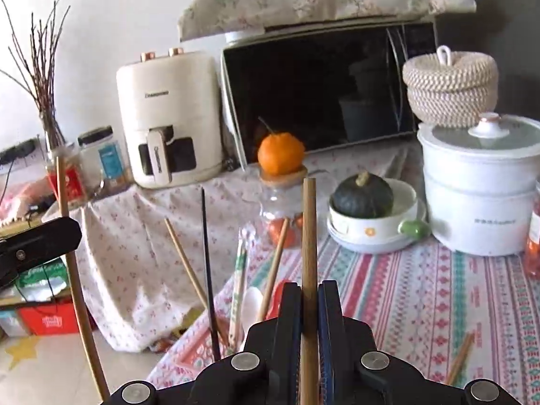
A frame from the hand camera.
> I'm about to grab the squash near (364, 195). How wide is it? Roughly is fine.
10 centimetres
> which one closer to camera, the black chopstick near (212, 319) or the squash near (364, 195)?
The black chopstick
